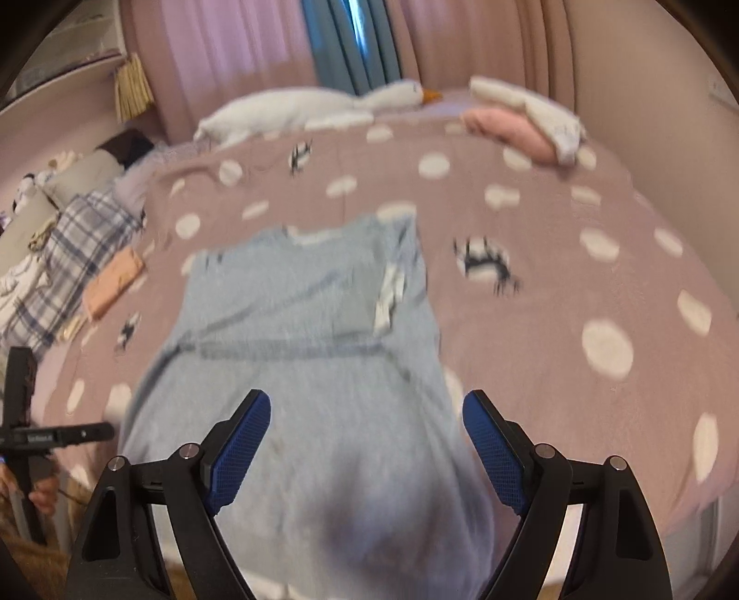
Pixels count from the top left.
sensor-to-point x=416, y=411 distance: 217 mm
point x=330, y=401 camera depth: 238 mm
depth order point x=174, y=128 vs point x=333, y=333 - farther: point x=174, y=128
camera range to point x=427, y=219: 417 mm
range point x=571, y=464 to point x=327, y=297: 283 mm
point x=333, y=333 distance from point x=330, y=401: 69 mm
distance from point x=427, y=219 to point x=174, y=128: 1788 mm
